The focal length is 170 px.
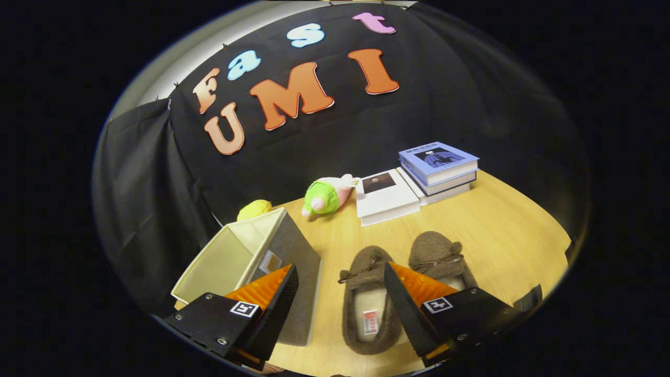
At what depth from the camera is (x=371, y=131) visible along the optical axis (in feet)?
2.312

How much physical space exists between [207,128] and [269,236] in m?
0.967

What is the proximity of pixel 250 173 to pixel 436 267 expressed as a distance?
36.11 inches

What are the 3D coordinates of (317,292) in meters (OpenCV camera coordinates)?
(-0.041, 0.208, 0.272)

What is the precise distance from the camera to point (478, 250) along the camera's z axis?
0.697 feet

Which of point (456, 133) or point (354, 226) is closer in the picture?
point (354, 226)

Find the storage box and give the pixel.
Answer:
[251,256]

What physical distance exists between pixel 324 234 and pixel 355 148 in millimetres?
484

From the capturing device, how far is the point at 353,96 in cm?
63.0

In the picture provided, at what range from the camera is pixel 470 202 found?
1.092 feet

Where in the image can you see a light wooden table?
(502, 230)

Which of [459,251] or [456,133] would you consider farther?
[456,133]

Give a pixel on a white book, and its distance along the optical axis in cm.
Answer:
(386,197), 45.0 cm

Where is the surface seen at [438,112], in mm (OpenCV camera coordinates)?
(461, -445, 614)

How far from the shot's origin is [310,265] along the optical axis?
1.000ft

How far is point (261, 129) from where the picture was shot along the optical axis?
715mm

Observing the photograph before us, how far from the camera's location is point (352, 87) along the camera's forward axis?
0.609 meters

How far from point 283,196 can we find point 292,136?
36.4 centimetres

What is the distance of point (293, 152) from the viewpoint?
2.521ft

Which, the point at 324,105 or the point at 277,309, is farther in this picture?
the point at 324,105
